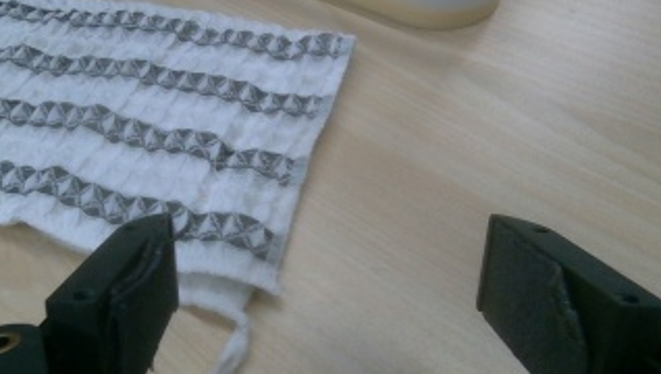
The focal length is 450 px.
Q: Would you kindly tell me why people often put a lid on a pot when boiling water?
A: A lid keeps the heat in, so the water boils sooner.
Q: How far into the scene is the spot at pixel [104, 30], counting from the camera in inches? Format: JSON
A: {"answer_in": 8.8}
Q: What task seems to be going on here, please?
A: Possibly picking up or folding a cloth.
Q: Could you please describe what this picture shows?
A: A white cloth with rows of grey patterned bands lies on a pale wooden surface, with two dark gripper fingers in the foreground and part of a pale, rounded object at the top edge.
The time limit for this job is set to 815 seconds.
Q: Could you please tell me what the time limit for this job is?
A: The time limit is 815 seconds.
